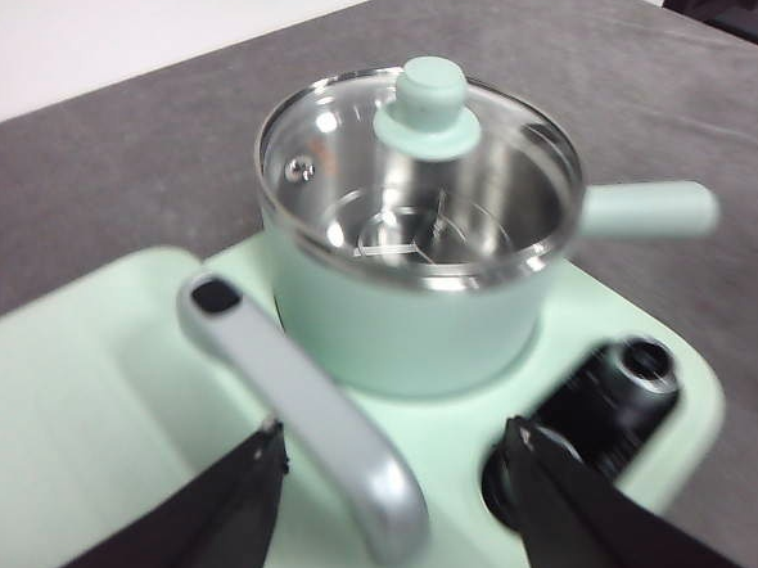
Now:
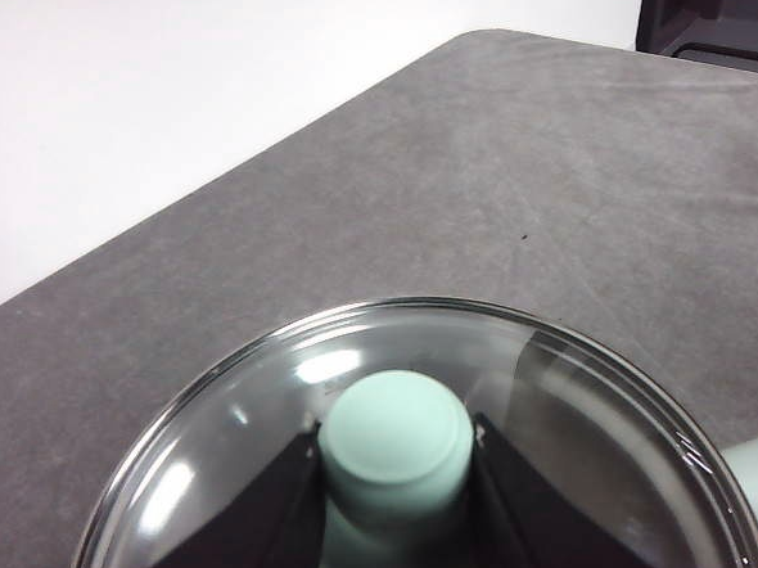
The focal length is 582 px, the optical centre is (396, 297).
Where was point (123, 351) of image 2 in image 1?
[208, 132]
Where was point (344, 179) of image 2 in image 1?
[388, 49]
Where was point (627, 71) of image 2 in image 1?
[635, 14]
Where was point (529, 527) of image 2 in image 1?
on the gripper
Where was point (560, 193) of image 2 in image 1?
[555, 92]
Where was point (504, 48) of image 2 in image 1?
out of view
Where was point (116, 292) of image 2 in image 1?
[201, 93]
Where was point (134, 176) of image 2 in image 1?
[224, 8]
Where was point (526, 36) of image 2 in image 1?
out of view
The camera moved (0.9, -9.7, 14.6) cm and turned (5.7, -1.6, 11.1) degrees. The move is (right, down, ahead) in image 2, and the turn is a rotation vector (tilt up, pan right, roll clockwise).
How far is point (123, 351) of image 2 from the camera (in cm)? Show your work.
Same point in image 1: (208, 132)
Lens distortion: small
With the camera's turn undone = (208, 132) rotated by (-5.7, 1.6, -11.1) degrees = (207, 230)
Parallax in y = 230 - 351 = -121 px
Pixels from centre = 230 - 297 = -67 px
Depth = (focal length · move down - pixels from centre · move ahead) / parallax = (582 · (-9.7) - (-67) · 14.6) / (-121) = (-5645.4 - (-978.2)) / (-121) = -4667.2 / (-121) = 38.6 cm
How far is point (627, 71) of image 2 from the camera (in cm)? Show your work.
Same point in image 1: (635, 14)
Lens distortion: small
With the camera's turn undone = (635, 14) rotated by (-5.7, 1.6, -11.1) degrees = (591, 40)
Parallax in x = 591 - 627 = -36 px
Pixels from centre = 591 - 396 = 195 px
Depth = (focal length · move right - pixels from centre · move ahead) / parallax = (582 · 0.9 - 195 · 14.6) / (-36) = (523.8 - 2847) / (-36) = -2323.2 / (-36) = 64.5 cm
